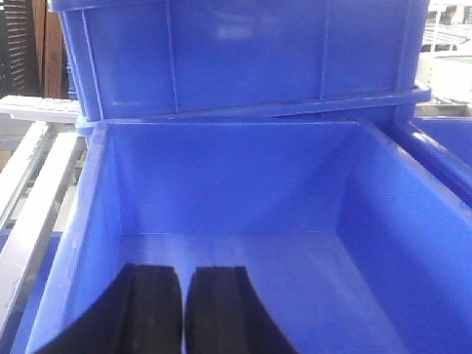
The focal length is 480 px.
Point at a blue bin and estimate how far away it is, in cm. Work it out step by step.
Pixel: (219, 43)
Edges: (67, 46), (419, 46)
Size in pixels = 419 - 67 = 352 px
True size: about 43.0 cm
Depth = focal length * true size / size in pixels = 480 * 43.0 / 352 = 58.6 cm
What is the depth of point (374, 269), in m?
0.571
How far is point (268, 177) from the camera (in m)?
0.639
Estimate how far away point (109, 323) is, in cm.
9.0
